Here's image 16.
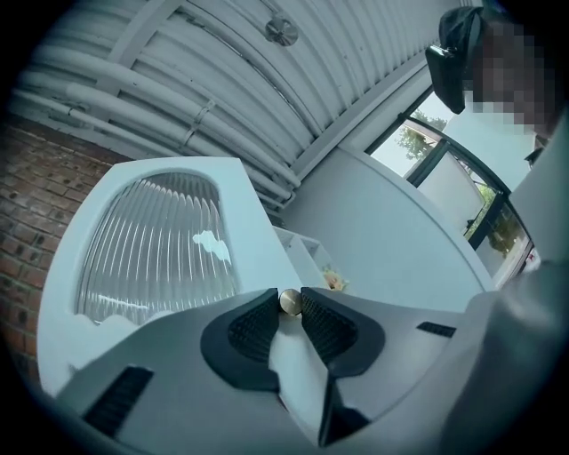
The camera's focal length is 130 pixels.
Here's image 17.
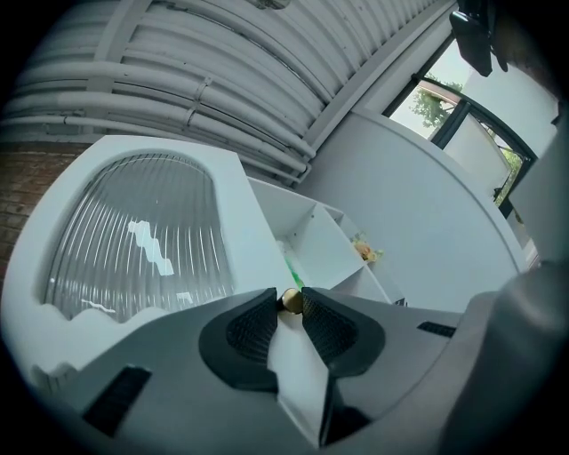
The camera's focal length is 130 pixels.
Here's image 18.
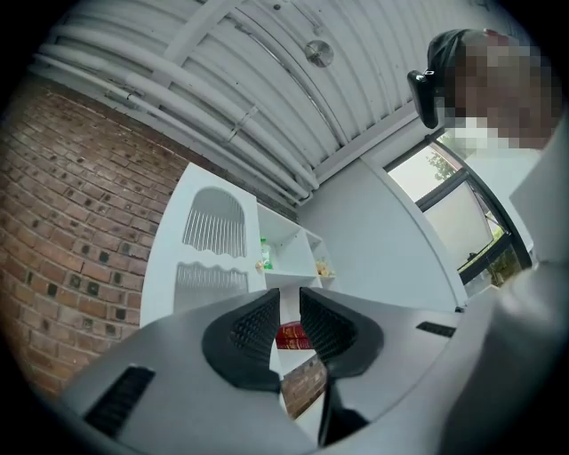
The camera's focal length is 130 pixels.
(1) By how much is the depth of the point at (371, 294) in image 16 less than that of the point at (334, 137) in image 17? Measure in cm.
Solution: 36.2 centimeters.
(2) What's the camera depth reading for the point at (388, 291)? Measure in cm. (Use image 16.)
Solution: 76.2 centimeters.
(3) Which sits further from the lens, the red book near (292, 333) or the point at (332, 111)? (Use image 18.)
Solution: The point at (332, 111).
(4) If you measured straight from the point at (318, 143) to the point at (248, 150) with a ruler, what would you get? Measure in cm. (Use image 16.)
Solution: 92.2 centimeters.
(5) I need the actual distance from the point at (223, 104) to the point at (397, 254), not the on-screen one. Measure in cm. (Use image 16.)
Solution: 177.5 centimeters.
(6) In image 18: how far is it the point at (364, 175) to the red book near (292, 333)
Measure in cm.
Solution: 155.6 centimeters.
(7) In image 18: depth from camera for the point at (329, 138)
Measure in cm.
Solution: 140.1 centimeters.
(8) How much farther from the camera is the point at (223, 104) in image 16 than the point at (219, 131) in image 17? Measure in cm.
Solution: 14.7 centimeters.
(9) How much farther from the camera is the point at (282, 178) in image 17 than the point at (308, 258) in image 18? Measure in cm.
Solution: 61.6 centimeters.
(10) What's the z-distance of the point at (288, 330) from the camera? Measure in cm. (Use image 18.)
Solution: 48.0 centimeters.
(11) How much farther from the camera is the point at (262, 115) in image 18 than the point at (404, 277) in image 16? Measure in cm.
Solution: 35.6 centimeters.
